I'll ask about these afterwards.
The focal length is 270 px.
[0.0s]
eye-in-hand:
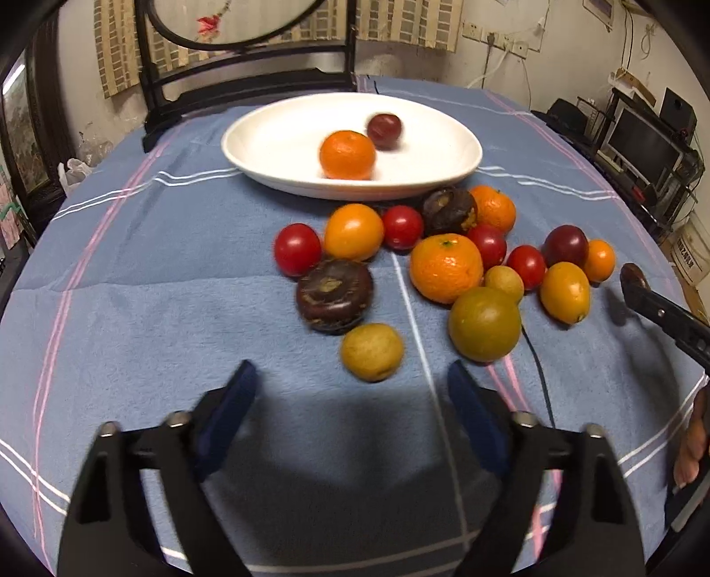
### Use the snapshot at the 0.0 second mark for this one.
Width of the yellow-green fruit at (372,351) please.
That'd be about 2.8 centimeters.

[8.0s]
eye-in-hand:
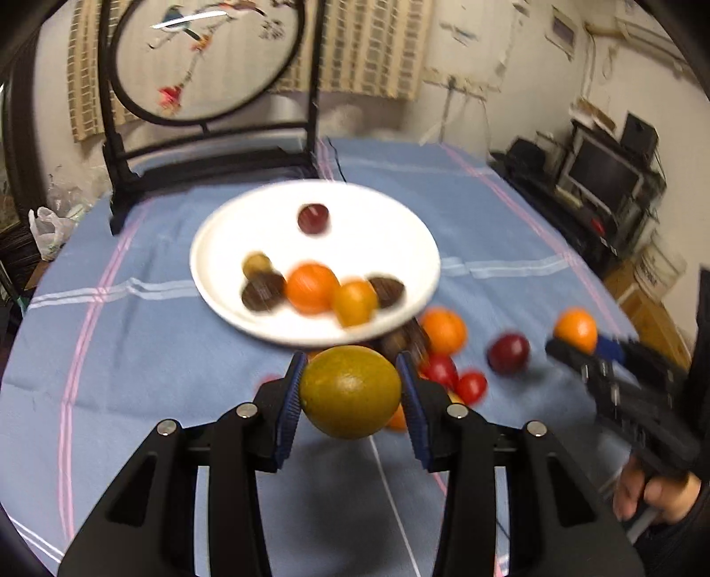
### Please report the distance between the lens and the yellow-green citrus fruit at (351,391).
8.9 centimeters, roughly.

